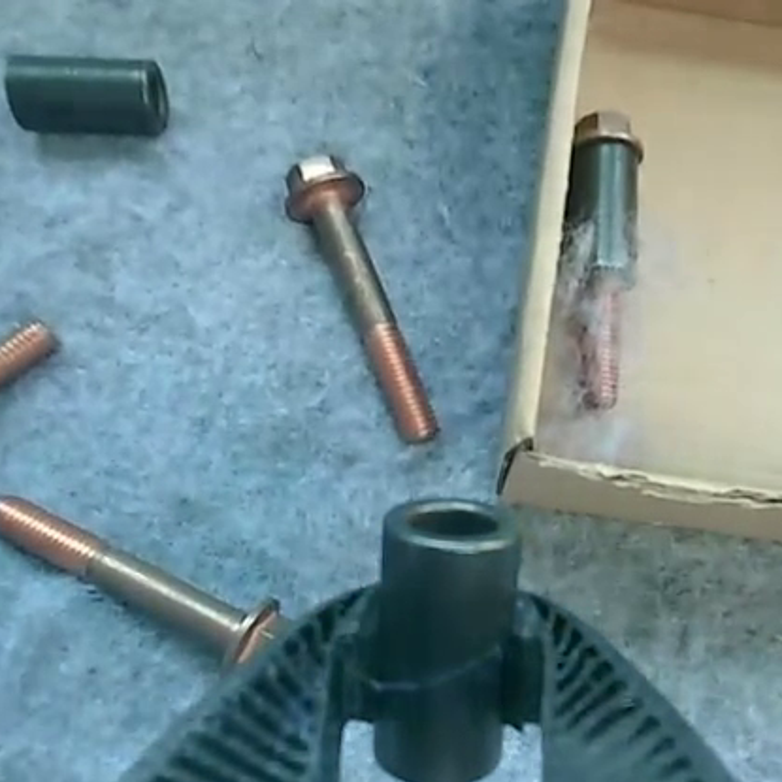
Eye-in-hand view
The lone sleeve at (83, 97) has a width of 1.8 cm.
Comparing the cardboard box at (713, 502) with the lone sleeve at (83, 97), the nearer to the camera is the cardboard box.
